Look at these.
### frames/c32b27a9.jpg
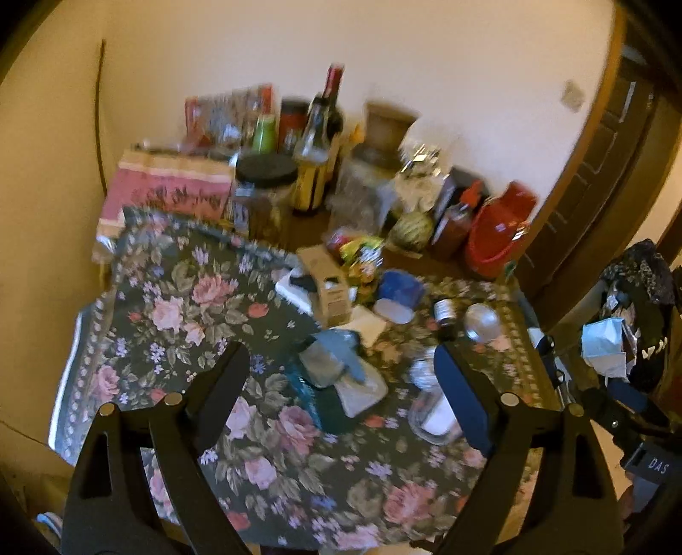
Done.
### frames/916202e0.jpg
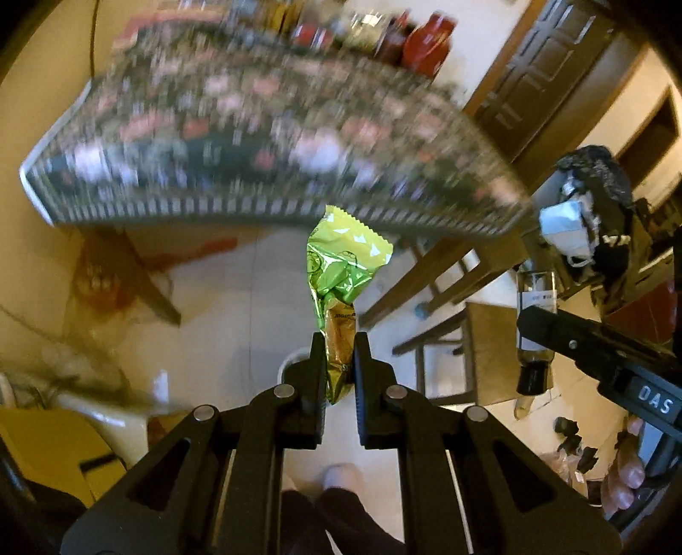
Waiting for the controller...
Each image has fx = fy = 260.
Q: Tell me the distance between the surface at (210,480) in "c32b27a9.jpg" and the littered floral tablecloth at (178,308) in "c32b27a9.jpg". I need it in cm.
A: Straight line: 23.0 cm.
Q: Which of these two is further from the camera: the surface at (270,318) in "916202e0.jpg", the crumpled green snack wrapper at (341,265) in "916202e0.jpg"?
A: Farther: the surface at (270,318) in "916202e0.jpg"
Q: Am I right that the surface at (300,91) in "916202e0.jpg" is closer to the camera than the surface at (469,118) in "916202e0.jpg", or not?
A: Yes.
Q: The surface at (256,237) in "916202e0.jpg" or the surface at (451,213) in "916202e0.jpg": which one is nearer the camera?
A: Pretty sure it's the surface at (451,213) in "916202e0.jpg".
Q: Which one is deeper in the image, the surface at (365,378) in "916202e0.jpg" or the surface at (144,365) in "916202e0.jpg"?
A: My answer is the surface at (144,365) in "916202e0.jpg".
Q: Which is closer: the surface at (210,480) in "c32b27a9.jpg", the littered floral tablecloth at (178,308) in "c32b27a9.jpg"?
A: The surface at (210,480) in "c32b27a9.jpg" sits closer.
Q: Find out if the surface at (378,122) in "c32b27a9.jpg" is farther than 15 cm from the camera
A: Yes.
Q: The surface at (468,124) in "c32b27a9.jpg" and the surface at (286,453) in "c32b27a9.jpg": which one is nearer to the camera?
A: The surface at (286,453) in "c32b27a9.jpg" is the nearer one.
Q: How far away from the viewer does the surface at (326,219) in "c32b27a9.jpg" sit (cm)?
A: Close to 50.7 cm.
